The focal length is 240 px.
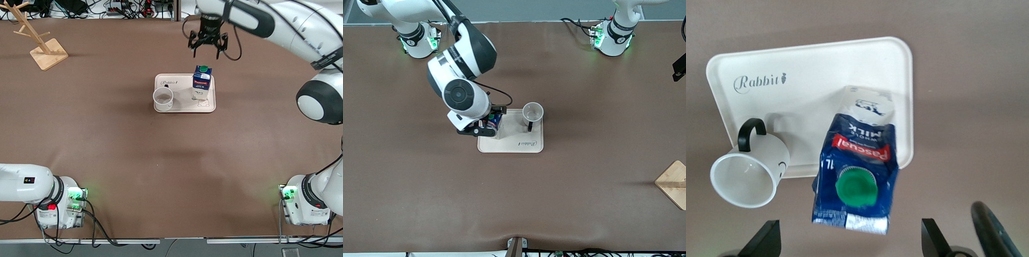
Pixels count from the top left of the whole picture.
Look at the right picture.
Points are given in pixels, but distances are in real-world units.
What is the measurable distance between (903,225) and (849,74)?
324mm

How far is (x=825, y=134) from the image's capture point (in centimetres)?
40.6

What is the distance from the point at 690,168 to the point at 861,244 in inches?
14.61

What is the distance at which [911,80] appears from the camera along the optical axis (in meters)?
0.361

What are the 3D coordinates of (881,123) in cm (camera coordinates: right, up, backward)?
(2.8, 0.5, -27.6)

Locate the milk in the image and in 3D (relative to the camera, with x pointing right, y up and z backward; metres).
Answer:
(855, 172), at (-0.001, -0.037, -0.201)

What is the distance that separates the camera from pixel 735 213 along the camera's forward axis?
19.38 inches

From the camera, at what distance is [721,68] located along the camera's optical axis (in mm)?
371

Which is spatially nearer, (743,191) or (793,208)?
(743,191)

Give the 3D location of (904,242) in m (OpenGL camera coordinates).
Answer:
(0.102, -0.248, -0.504)

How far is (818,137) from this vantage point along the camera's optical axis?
0.408 metres

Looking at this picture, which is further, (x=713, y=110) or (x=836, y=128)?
(x=713, y=110)

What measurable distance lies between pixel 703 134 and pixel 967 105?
446mm

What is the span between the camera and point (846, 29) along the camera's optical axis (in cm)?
34.2

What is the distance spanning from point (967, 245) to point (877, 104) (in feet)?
1.303

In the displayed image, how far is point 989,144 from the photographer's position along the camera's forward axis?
15.76 inches

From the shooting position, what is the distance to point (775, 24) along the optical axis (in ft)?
1.131

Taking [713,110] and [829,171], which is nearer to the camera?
[829,171]
